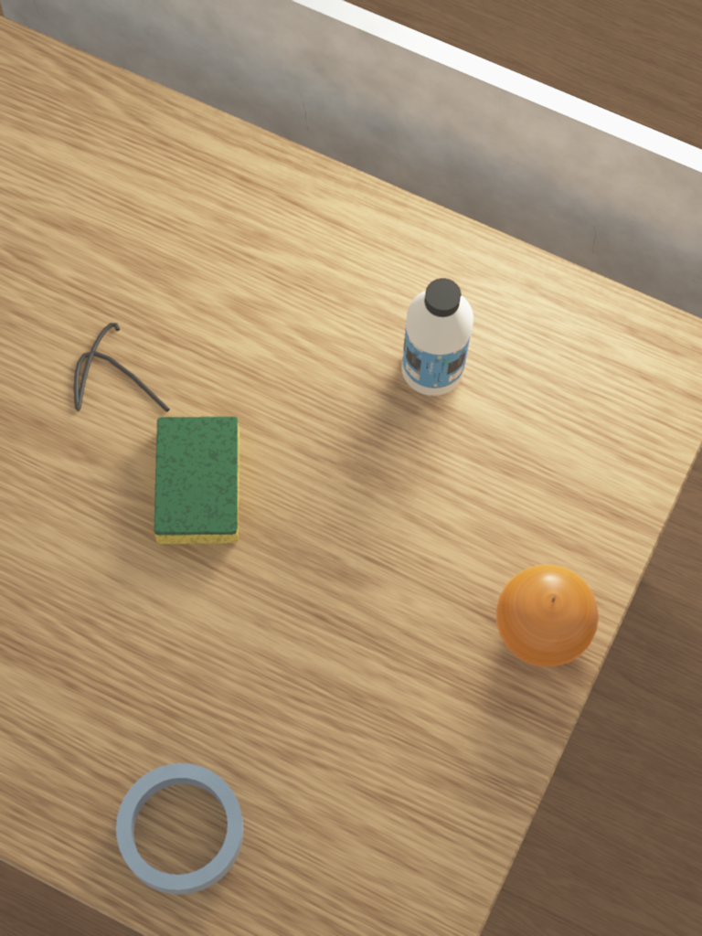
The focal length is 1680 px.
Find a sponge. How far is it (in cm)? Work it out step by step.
Position in the image: (196, 480)
Opposite edges: (195, 543), (197, 416)
Size in pixels = sqrt((197 - 195)^2 + (543 - 416)^2) = 127 px
True size: about 11.1 cm
Distance from the camera = focal length * true size / size in pixels = 1680 * 11.1 / 127 = 146.8 cm
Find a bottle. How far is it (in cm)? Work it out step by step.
Position in the image: (437, 338)
Opposite edges: (405, 332), (469, 340)
Size in pixels = sqrt((469 - 405)^2 + (340 - 332)^2) = 64 px
True size: about 5.4 cm
Distance from the camera = focal length * true size / size in pixels = 1680 * 5.4 / 64 = 141.8 cm
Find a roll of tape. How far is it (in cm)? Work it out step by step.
Position in the image: (152, 787)
Opposite edges: (151, 772), (208, 885)
Size in pixels = sqrt((208 - 151)^2 + (885 - 772)^2) = 127 px
True size: about 10.0 cm
Distance from the camera = focal length * true size / size in pixels = 1680 * 10.0 / 127 = 132.3 cm
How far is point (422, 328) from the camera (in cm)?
140.2
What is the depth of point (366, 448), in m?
1.474
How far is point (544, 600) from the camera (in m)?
1.342
